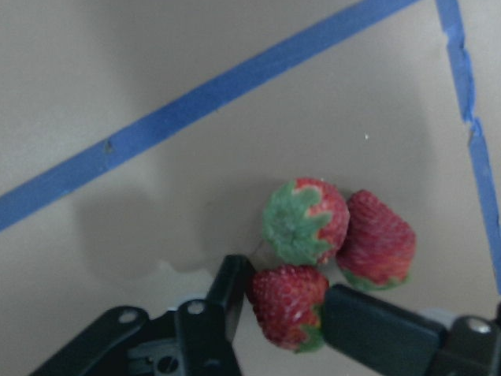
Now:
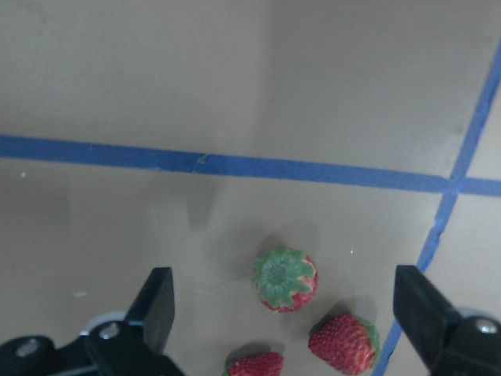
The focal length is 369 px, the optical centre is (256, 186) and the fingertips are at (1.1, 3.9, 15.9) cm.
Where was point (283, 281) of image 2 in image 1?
[295, 232]
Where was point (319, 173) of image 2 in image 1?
[259, 71]
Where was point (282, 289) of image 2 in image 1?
[302, 241]
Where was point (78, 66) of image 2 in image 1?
out of view
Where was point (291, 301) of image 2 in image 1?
[324, 242]
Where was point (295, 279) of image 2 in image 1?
[303, 220]
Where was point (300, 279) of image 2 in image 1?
[308, 214]
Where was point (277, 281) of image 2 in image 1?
[291, 237]
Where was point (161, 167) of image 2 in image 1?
[69, 188]
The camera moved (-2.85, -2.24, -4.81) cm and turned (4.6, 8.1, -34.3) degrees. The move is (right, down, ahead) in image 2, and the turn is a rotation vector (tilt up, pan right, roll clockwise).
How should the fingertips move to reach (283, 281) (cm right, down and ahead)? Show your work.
Match in image 1: (295, 232)
Lens distortion: small
Corrected for the turn = (295, 232) rotated by (-4.6, -8.1, 34.3) degrees = (204, 260)
Disparity in x = 204 - 283 = -79 px
Pixels from centre = 204 - 256 = -52 px
Depth = (focal length × move right - pixels from centre × move ahead) / disparity = (369 × (-2.85) - (-52) × (-4.81)) / (-79) = (-1051.65 - 250.12) / (-79) = -1301.77 / (-79) = 16.5 cm
Right of the camera = (x - centre x) × depth / focal length = (283 - 256) × 16.5 / 369 = 1.2 cm
Down from the camera = (y - centre y) × depth / focal length = (281 - 186) × 16.5 / 369 = 4.2 cm
Offset = (right, down, depth) - fingertips = (1.2, 4.2, 16.5) - (1.1, 3.9, 15.9) = (0.1, 0.3, 0.6) cm
If I closed now, would that point be between the fingertips? yes
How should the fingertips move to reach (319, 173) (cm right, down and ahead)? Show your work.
Match in image 1: (259, 71)
Lens distortion: small
Corrected for the turn = (259, 71) rotated by (-4.6, -8.1, 34.3) degrees = (265, 108)
Disparity in y = 108 - 173 = -65 px
Pixels from centre = 108 - 186 = -78 px
Depth = (focal length × move down - pixels from centre × move ahead) / disparity = (369 × (-2.24) - (-78) × (-4.81)) / (-65) = (-826.56 - 375.18) / (-65) = -1201.74 / (-65) = 18.5 cm
Right of the camera = (x - centre x) × depth / focal length = (319 - 256) × 18.5 / 369 = 3.2 cm
Down from the camera = (y - centre y) × depth / focal length = (173 - 186) × 18.5 / 369 = -0.7 cm
Offset = (right, down, depth) - fingertips = (3.2, -0.7, 18.5) - (1.1, 3.9, 15.9) = (2.1, -4.6, 2.6) cm
If I closed now, would that point be between the fingertips? no
